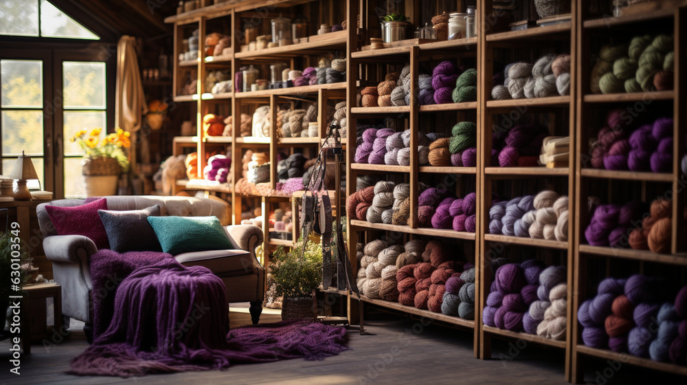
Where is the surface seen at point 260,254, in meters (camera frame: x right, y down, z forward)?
(-0.71, 0.53, 6.36)

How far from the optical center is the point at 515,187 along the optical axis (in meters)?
4.77

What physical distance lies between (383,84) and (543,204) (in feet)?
4.99

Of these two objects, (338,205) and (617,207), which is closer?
(617,207)

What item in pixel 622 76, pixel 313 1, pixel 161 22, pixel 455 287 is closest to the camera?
pixel 622 76

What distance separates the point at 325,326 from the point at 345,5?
8.65 ft

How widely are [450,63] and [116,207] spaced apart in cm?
267

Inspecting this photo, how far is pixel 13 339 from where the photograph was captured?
4371mm

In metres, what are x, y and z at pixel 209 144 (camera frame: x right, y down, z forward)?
(-1.30, -0.47, 7.29)

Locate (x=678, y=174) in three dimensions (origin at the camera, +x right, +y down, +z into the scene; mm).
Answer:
(1529, -83, 3412)

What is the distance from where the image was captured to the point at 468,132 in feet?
14.9

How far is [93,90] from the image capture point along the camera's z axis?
7.59 meters

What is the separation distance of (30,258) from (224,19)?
11.1 feet

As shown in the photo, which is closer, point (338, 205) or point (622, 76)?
point (622, 76)

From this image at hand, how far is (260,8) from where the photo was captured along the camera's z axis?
6570mm

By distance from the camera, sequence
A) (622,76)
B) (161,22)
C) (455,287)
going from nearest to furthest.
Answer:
(622,76) < (455,287) < (161,22)

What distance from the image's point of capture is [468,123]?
4.56m

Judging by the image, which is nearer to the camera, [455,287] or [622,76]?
[622,76]

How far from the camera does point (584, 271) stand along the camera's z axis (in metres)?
3.93

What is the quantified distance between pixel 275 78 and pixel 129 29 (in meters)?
2.11

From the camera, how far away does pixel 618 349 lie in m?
3.72

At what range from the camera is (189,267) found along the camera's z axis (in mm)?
4742

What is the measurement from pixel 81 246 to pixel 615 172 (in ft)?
10.5
